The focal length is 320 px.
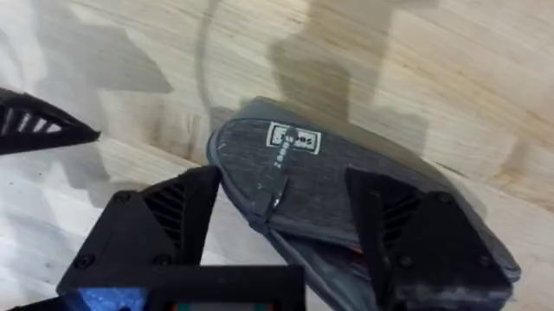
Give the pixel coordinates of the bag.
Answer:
(347, 207)

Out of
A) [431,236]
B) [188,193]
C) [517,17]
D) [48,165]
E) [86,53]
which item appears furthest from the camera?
[48,165]

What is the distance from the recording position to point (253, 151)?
0.224 metres

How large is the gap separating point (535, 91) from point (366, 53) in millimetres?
127

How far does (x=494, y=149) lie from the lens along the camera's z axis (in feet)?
0.829

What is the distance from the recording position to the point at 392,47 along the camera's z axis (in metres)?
0.230

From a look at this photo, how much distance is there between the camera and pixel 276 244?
0.696 feet

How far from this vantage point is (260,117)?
0.237m

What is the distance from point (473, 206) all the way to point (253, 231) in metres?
0.201

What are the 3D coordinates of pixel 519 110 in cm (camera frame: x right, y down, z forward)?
(18.1, -3.1, 23.9)

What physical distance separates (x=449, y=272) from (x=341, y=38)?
175 millimetres

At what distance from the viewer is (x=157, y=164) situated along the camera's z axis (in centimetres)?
29.1

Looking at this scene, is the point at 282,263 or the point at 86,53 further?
the point at 282,263

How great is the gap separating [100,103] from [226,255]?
0.187 m

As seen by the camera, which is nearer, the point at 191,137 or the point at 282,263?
the point at 191,137

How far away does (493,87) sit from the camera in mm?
234

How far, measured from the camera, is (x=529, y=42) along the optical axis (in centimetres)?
21.9

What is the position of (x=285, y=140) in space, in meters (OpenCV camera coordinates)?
(0.003, -0.008, 0.227)
